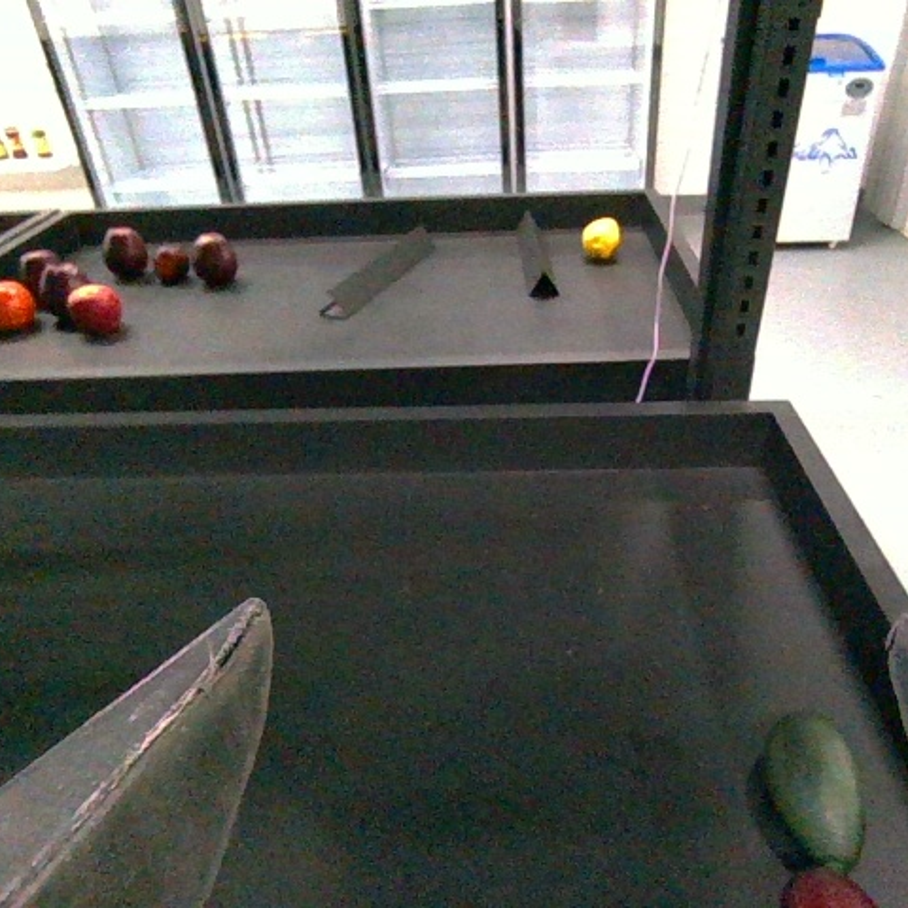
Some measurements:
To aim straight at the dark green fruit near column 814, row 791, how far up or down in the end effector's frame should the gripper travel? In centimetres, please. No need to be exact. Tell me briefly. Around 33 cm down, I think.
Do we move right or left to line up with the dark green fruit near column 814, row 791? Tell me briefly. Confirmed: right.
Ignoring left-right and up-down, how far ahead of the fingers along the gripper's pointing direction is the dark green fruit near column 814, row 791? In centimetres, please. No need to be exact. Tell me briefly. Estimated 22 cm.
